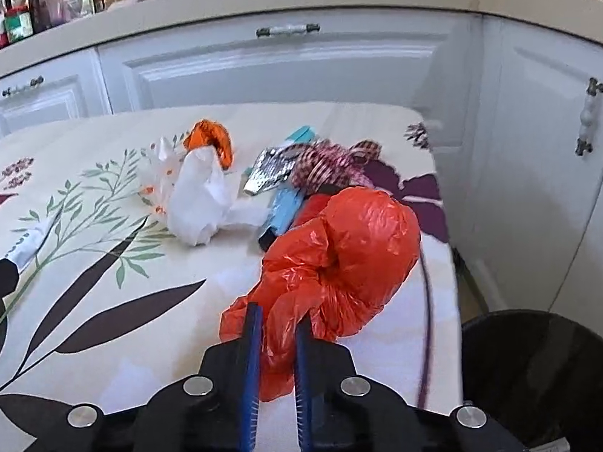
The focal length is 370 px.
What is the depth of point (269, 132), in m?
0.390
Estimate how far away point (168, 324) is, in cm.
18.1
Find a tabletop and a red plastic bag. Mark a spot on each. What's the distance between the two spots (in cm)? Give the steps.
Tabletop: at (132, 316), depth ≈ 18.7 cm
Red plastic bag: at (338, 256), depth ≈ 12.9 cm
Difference across the image ≈ 10.7 cm
Depth difference = 18.7 − 12.9 = 5.8 cm
Total distance = √(difference across the image² + depth difference²) = √(10.7² + 5.8²) = 12.2 cm
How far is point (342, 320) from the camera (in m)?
0.126
